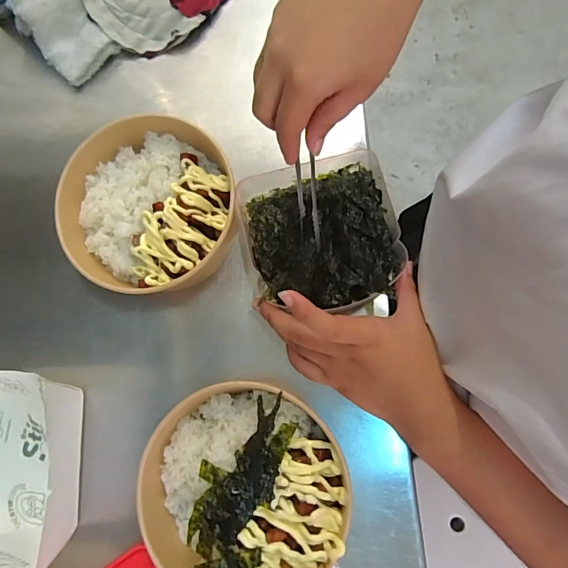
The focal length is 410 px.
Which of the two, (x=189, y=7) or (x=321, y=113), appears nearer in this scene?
(x=321, y=113)

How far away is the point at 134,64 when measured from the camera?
412 millimetres

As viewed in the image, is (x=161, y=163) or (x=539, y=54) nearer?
(x=161, y=163)

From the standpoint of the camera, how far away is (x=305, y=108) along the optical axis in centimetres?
23.8

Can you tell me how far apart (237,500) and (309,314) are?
0.437 feet

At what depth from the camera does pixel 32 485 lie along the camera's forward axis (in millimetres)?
335

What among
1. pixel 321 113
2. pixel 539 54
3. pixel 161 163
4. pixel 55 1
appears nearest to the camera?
pixel 321 113

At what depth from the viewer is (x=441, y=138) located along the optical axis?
1.26 meters

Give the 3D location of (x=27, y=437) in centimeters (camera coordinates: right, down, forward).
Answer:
(-21.2, 12.7, 34.0)

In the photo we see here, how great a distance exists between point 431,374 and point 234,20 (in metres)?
0.38

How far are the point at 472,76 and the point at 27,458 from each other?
146.2 centimetres

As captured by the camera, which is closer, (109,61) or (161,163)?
(161,163)

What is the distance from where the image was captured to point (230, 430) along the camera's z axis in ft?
0.98

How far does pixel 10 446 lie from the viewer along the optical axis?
0.34 m

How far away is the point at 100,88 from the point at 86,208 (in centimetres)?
16.0

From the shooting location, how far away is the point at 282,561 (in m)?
0.28

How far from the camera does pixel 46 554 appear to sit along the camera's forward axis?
293mm

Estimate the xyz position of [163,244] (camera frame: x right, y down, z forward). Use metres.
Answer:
(-0.092, -0.030, 0.316)

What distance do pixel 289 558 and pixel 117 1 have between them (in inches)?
19.76

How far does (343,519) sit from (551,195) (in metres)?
0.23

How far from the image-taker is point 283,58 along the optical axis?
226 mm

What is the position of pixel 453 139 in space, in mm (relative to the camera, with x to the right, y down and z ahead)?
(518, -442, 1260)

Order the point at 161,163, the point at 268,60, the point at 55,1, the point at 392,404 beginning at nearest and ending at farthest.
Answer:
the point at 268,60 < the point at 392,404 < the point at 161,163 < the point at 55,1
